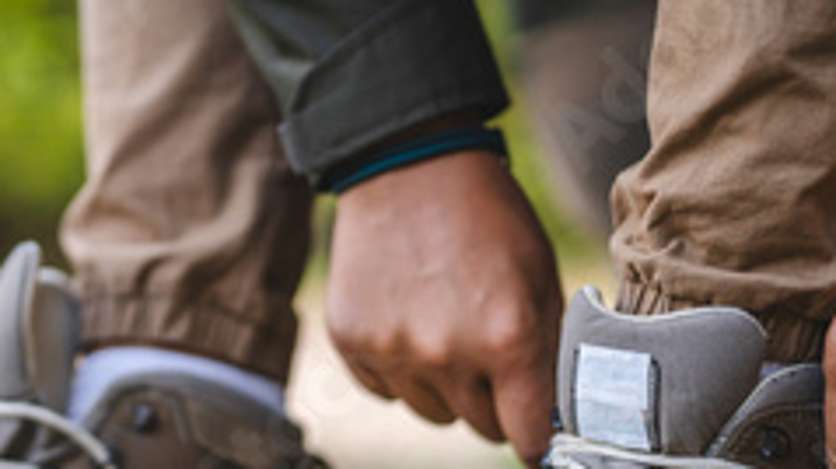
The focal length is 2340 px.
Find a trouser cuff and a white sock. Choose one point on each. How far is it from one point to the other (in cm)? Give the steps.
Trouser cuff: at (190, 330), depth ≈ 102.3 cm
White sock: at (162, 362), depth ≈ 102.0 cm
Difference across the image ≈ 1.9 cm
Depth difference = 102.3 − 102.0 = 0.3 cm
Total distance = √(difference across the image² + depth difference²) = √(1.9² + 0.3²) = 1.9 cm
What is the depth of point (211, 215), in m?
1.028
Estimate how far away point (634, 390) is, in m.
0.843
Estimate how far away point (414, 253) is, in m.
0.933
